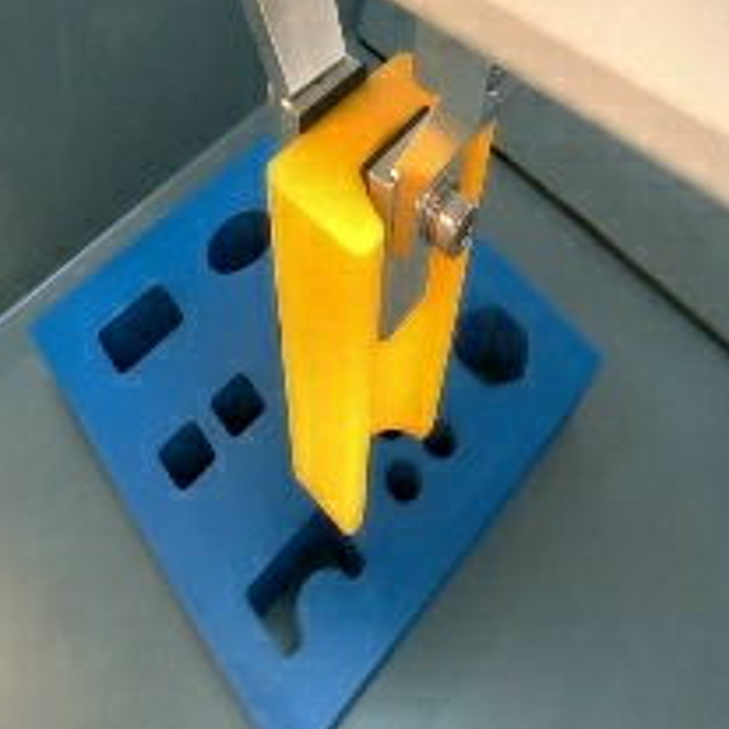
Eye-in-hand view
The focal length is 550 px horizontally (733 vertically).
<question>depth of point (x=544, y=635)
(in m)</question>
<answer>0.295</answer>
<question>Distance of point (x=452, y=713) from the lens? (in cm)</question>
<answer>27.6</answer>
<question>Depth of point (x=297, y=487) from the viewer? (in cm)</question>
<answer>26.7</answer>
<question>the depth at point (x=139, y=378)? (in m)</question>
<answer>0.286</answer>
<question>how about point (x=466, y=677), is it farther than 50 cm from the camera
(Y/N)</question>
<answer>N</answer>
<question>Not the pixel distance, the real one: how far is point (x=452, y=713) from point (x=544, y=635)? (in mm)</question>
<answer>59</answer>
